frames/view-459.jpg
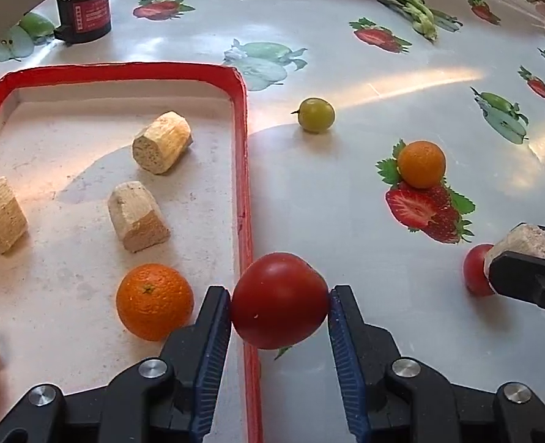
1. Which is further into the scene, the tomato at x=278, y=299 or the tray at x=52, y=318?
the tray
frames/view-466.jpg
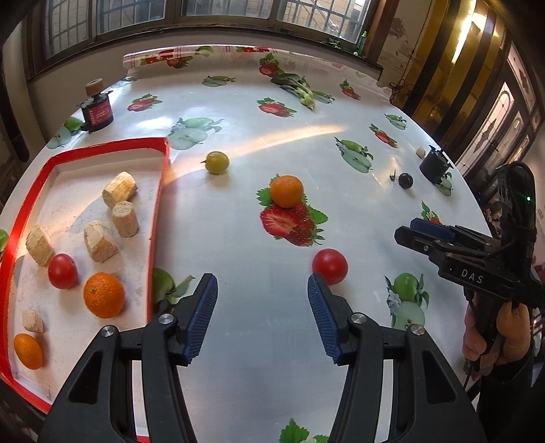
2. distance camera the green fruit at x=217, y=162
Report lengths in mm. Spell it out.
two hundred twenty-four millimetres
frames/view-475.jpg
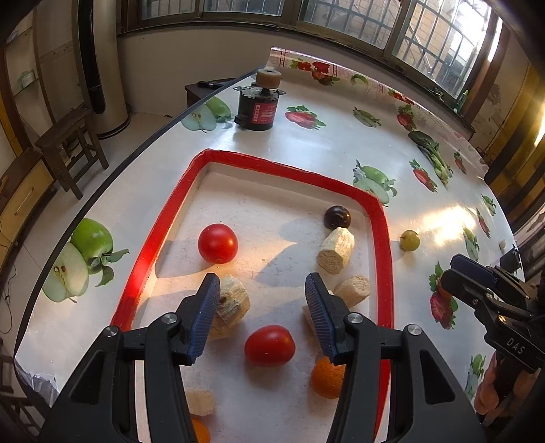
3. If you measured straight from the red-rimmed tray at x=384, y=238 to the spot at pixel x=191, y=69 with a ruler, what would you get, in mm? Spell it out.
one thousand six hundred eleven millimetres
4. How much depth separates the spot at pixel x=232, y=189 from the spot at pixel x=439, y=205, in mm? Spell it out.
sixty-seven millimetres
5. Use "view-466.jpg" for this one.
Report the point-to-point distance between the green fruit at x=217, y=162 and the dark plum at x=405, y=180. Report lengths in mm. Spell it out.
two hundred ninety-seven millimetres
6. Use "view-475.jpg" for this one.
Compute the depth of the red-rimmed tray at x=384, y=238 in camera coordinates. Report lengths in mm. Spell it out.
one hundred eighty-eight millimetres
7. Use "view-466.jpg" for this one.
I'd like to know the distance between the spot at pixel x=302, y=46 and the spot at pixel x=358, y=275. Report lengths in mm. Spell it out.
one thousand three hundred forty-six millimetres
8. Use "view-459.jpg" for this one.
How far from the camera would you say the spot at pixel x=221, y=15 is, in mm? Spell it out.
three hundred eighty-eight millimetres
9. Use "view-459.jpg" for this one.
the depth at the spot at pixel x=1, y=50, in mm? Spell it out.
two hundred eighty-two millimetres
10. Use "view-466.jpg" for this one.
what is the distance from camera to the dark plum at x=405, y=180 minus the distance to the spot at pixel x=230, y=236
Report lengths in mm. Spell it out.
ninety-one millimetres
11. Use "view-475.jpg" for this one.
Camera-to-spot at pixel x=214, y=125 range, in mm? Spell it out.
two hundred seventy-seven millimetres
